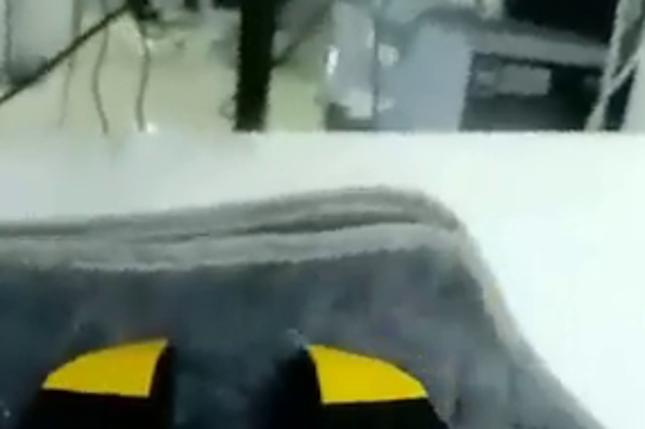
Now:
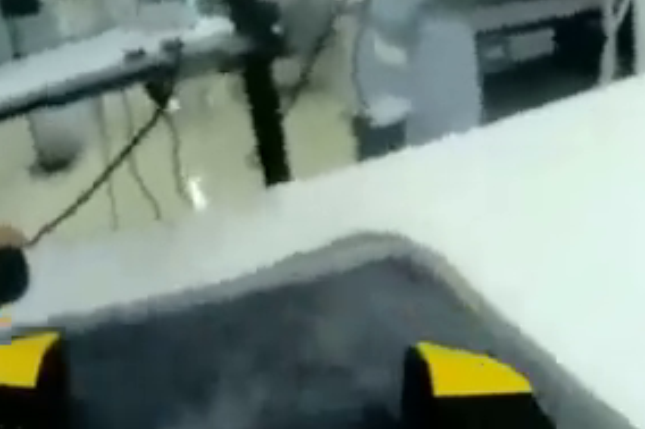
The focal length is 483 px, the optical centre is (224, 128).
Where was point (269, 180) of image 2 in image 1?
[239, 127]
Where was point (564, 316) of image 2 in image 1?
[596, 361]
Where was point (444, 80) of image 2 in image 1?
[430, 88]
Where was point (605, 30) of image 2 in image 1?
[601, 89]
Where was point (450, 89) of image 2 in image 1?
[434, 99]
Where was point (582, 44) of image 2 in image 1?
[575, 96]
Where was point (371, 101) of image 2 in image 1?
[350, 93]
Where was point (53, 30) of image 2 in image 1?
out of view
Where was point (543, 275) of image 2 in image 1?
[570, 305]
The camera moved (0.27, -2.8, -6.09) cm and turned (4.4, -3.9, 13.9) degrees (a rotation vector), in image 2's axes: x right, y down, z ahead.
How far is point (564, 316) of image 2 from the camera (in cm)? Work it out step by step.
Match in image 1: (596, 361)
Lens distortion: too large to triangulate
Depth ≈ 15.9 cm
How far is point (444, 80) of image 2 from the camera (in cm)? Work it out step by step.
Match in image 1: (430, 88)
Lens distortion: too large to triangulate
Depth ≈ 188.8 cm
